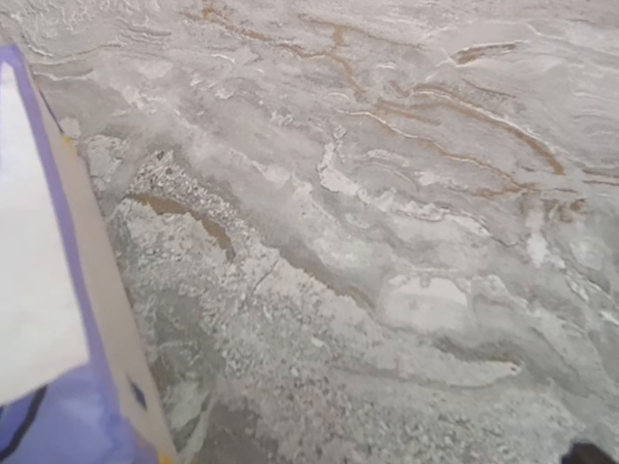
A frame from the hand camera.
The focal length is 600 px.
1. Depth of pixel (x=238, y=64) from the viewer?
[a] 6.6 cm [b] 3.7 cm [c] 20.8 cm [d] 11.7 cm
[c] 20.8 cm
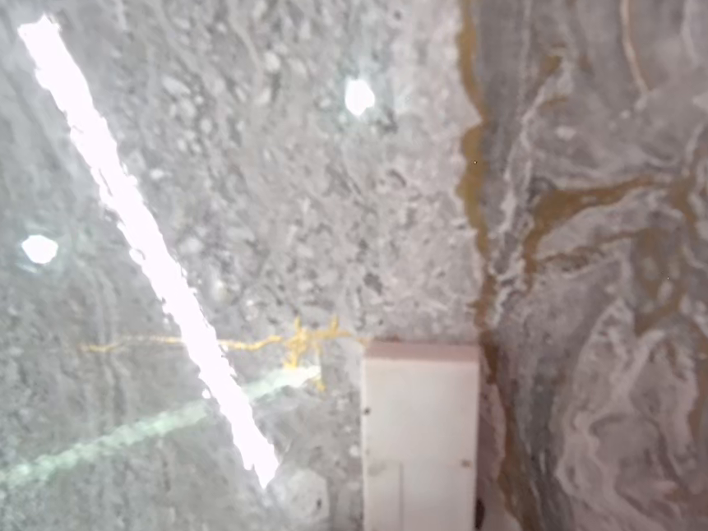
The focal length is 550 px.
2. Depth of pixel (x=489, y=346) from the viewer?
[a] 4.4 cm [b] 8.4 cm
[b] 8.4 cm
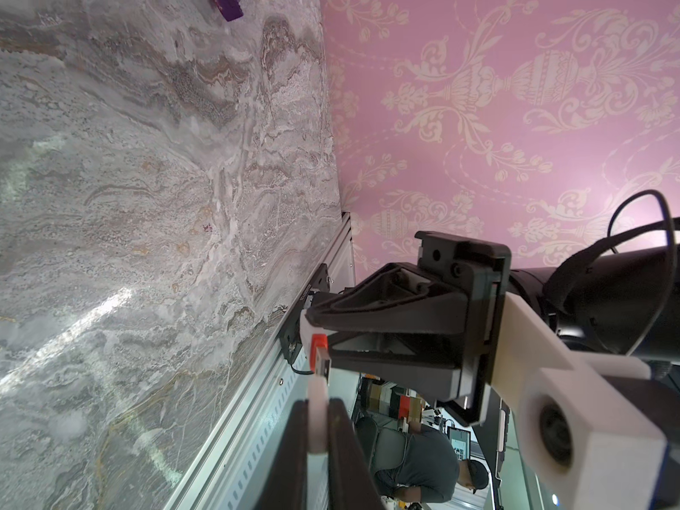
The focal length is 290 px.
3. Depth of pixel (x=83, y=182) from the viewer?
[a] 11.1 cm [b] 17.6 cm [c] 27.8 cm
[b] 17.6 cm
